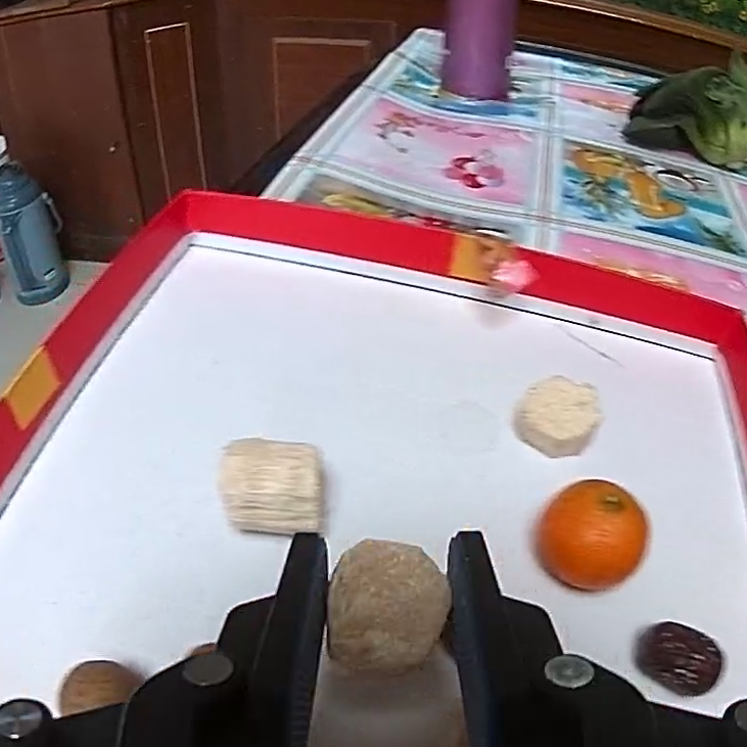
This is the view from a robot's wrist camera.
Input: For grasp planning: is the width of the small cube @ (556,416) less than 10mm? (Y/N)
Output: N
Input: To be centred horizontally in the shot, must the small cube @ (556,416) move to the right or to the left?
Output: Left
